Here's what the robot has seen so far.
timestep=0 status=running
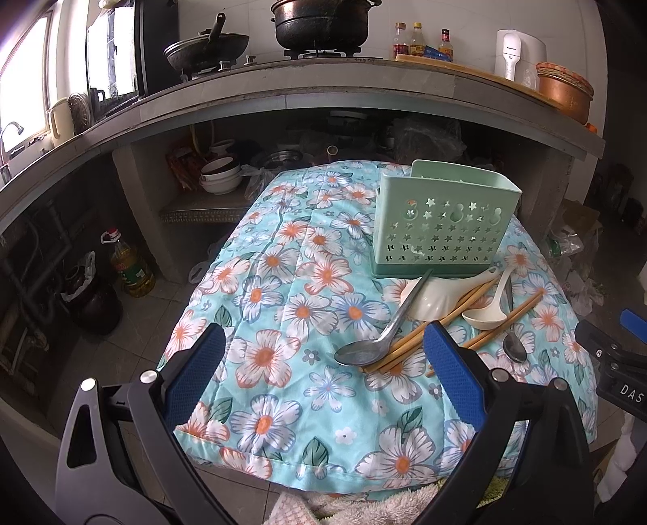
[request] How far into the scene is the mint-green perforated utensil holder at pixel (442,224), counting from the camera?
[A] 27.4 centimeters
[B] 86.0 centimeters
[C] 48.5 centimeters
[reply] A
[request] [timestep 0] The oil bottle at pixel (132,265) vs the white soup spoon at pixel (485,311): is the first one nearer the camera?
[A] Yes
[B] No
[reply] B
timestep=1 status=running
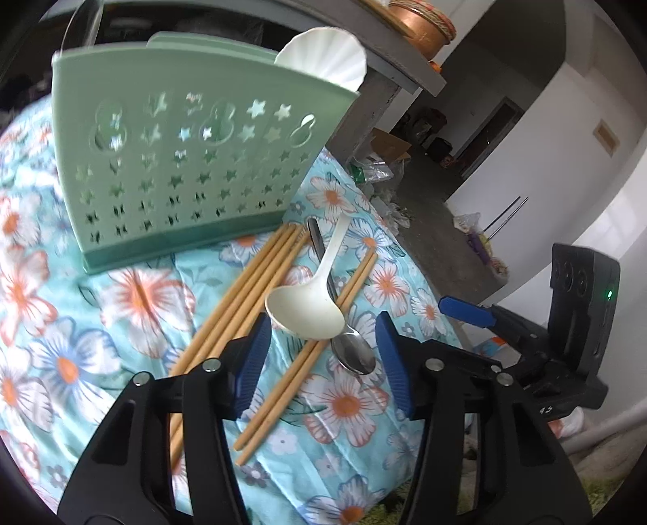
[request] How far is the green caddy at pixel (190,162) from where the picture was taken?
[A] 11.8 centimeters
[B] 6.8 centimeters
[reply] A
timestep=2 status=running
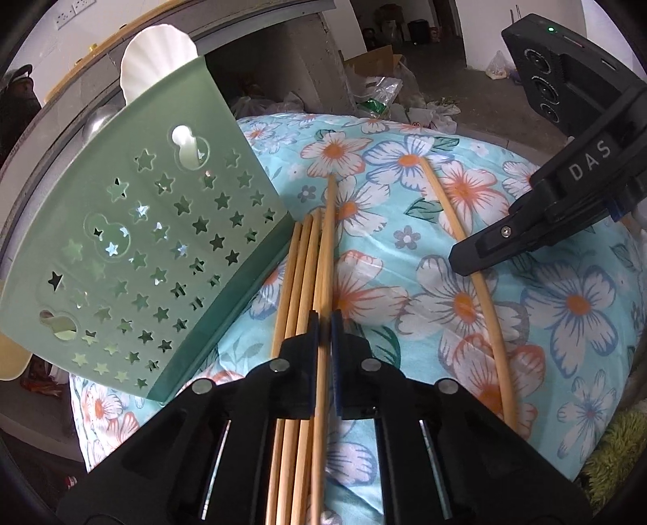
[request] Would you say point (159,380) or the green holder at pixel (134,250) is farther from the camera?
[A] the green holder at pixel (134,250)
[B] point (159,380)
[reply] B
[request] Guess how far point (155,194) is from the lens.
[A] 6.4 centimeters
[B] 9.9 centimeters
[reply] B
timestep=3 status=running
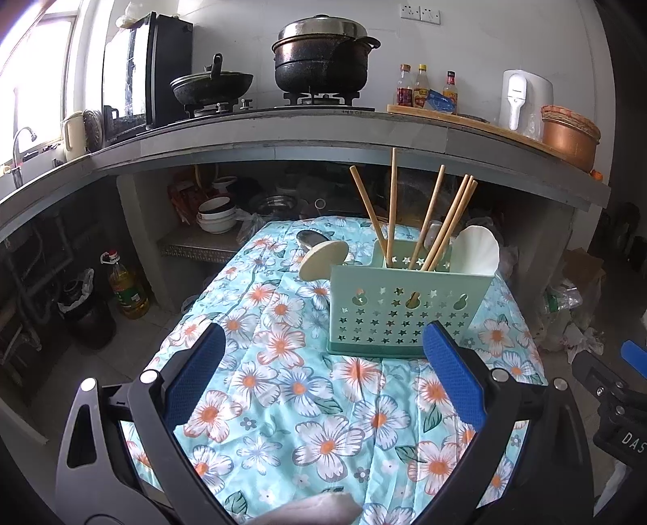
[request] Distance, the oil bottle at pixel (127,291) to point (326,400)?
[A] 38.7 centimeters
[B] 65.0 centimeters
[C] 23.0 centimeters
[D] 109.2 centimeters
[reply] D
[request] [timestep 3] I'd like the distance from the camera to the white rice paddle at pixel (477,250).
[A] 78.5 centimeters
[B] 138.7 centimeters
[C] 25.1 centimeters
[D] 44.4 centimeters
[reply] C
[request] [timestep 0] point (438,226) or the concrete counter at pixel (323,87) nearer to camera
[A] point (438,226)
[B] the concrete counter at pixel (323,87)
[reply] A
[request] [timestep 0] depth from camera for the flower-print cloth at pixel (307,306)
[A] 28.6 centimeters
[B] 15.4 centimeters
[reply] A
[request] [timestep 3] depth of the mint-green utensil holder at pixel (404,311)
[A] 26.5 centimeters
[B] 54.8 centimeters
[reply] A
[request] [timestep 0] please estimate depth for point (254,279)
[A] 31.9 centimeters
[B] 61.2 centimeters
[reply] A
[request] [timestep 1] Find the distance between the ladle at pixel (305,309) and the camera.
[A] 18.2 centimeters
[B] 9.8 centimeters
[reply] A
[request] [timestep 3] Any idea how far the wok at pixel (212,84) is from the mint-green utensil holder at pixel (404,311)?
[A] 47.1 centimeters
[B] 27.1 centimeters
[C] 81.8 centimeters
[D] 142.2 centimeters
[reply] C
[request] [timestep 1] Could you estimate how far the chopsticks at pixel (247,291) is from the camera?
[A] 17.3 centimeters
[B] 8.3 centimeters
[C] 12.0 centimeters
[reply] A
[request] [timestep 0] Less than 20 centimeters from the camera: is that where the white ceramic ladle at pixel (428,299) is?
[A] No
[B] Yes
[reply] A
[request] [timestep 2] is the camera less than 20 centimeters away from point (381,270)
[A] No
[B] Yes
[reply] B
